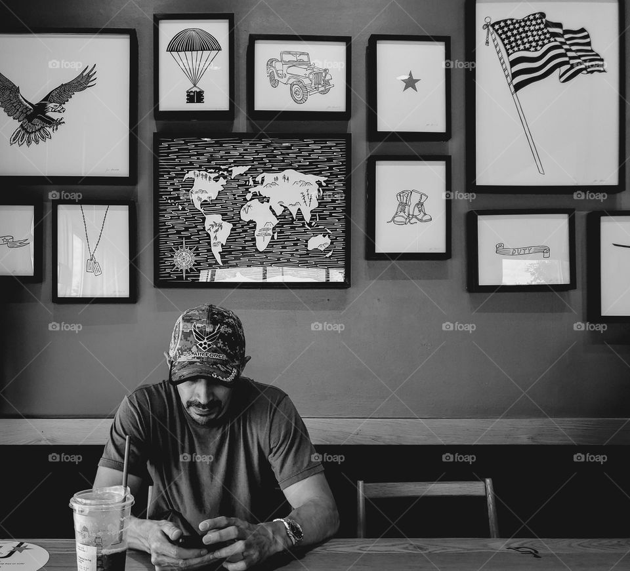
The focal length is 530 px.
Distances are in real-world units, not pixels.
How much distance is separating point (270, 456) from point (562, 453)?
4.18ft

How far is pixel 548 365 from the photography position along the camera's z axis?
7.17 feet

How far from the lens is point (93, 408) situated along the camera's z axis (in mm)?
2115

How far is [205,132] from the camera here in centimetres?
211

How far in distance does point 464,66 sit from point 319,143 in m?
0.69

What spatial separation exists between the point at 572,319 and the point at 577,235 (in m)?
0.35

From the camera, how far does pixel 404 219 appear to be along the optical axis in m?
2.13

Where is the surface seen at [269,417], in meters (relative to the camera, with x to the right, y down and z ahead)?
(-0.14, 0.39, 1.57)

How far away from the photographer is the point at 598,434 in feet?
6.96

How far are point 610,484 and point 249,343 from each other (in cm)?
157

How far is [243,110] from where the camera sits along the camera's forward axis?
2.13 meters

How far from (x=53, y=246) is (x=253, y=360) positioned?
36.2 inches

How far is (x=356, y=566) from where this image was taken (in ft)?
3.88

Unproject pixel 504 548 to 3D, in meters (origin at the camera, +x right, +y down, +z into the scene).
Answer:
(0.46, 0.64, 1.27)

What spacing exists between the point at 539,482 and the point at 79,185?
2.21 m

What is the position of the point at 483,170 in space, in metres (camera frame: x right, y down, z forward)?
(0.69, -0.47, 2.16)

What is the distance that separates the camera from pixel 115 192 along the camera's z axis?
2133 mm

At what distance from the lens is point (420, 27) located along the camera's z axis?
2162 mm
